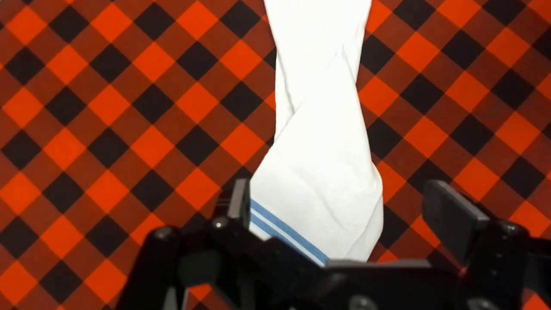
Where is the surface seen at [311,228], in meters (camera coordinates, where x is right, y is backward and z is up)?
(0.045, -0.388, -0.089)

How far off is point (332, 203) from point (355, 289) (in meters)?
0.318

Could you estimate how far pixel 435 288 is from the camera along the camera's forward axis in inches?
3.45

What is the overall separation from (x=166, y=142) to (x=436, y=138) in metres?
0.348

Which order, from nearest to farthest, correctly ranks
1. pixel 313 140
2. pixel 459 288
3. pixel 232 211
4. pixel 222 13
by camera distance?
pixel 459 288 < pixel 232 211 < pixel 313 140 < pixel 222 13

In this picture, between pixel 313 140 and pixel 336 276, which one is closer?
pixel 336 276

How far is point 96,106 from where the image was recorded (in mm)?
415

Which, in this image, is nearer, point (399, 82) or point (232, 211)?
point (232, 211)

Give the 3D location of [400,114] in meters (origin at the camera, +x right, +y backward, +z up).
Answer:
(0.163, -0.410, 0.053)

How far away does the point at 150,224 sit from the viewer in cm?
40.1

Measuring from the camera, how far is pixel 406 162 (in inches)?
15.88

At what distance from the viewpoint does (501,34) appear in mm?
417

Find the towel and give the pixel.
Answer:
[318, 142]

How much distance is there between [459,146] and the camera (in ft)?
1.324

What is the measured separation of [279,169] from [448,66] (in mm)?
261

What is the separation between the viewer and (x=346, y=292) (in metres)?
0.075

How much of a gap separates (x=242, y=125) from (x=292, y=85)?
0.267 feet

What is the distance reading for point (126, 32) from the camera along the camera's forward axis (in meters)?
0.425
